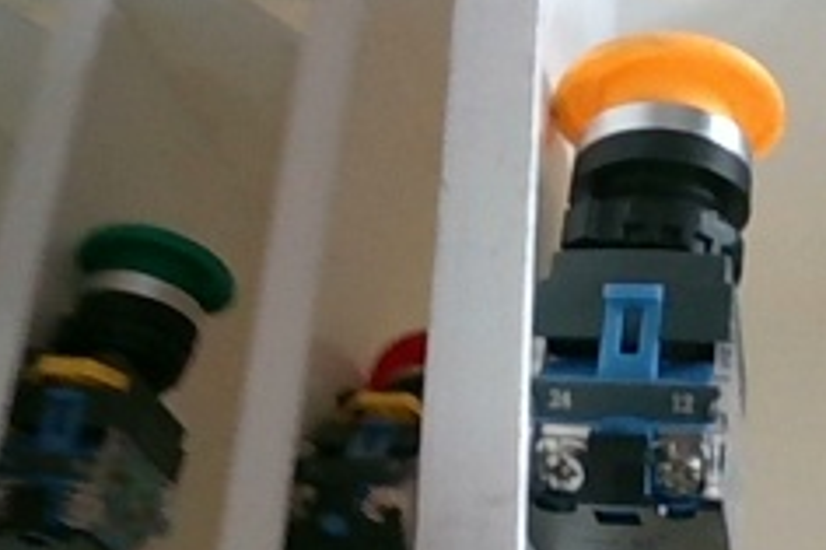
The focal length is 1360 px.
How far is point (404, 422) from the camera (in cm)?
29.2
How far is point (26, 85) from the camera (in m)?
0.36
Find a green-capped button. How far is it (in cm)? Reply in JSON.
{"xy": [117, 415], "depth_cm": 29.1}
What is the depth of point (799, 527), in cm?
28.0
